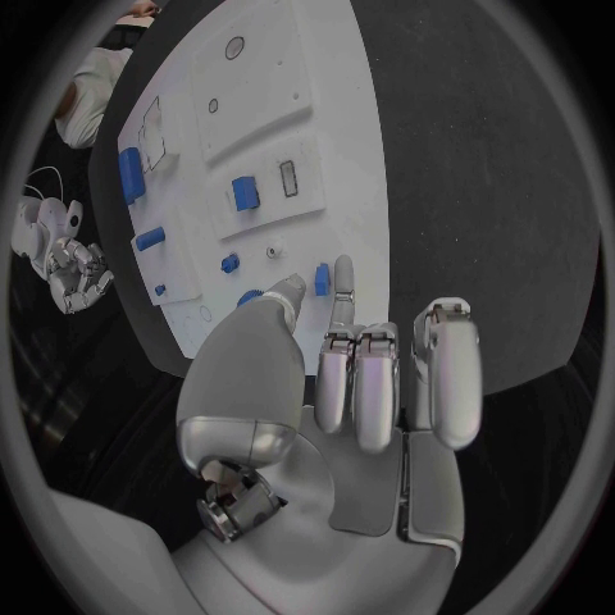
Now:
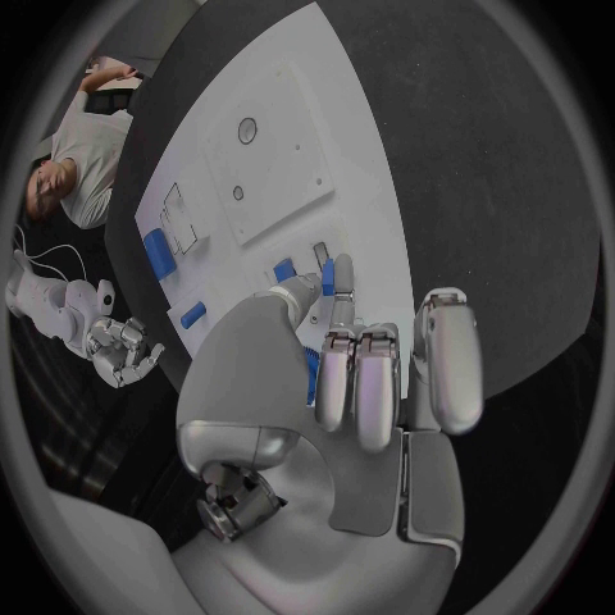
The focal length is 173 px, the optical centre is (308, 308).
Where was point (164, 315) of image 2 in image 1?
[128, 245]
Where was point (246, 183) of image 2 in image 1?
[223, 97]
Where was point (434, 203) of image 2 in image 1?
[424, 149]
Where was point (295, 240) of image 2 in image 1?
[261, 156]
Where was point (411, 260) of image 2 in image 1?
[391, 205]
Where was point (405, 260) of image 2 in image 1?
[383, 201]
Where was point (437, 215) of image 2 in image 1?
[426, 163]
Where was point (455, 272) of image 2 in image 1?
[441, 234]
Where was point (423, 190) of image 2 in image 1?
[412, 132]
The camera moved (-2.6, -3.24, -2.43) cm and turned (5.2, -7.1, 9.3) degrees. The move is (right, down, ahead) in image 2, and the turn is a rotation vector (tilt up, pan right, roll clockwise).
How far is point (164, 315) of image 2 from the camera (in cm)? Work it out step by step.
In image 1: (128, 245)
Lens distortion: too large to triangulate
Depth by eye ≈ 31.1 cm
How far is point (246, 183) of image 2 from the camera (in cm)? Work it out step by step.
In image 1: (223, 97)
Lens distortion: too large to triangulate
Depth by eye ≈ 14.6 cm
